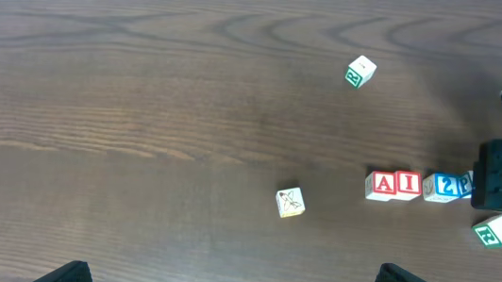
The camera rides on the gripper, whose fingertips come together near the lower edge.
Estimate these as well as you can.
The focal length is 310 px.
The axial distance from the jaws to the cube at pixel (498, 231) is 0.225 metres.
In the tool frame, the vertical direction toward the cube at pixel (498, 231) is down.
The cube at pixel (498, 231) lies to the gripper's right.
